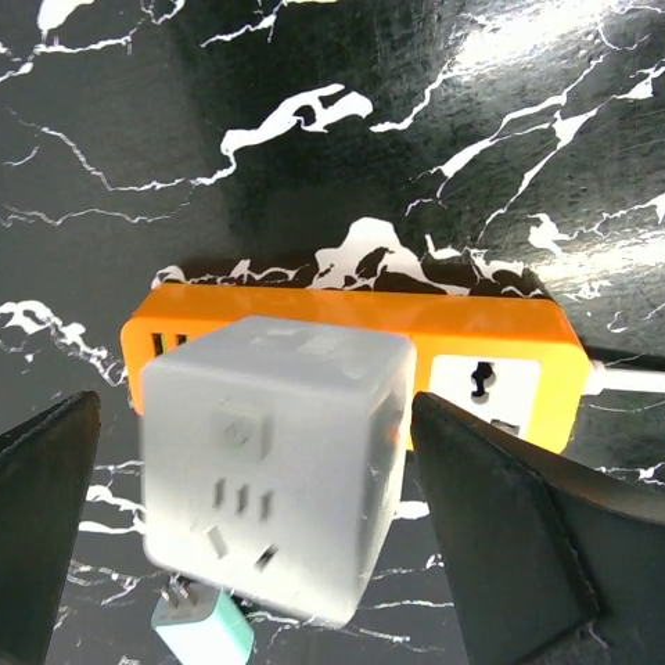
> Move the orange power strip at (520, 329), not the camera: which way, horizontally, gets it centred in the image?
left
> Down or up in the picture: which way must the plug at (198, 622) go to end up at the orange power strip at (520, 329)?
up
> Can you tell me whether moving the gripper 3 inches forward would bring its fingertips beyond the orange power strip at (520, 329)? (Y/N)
Y
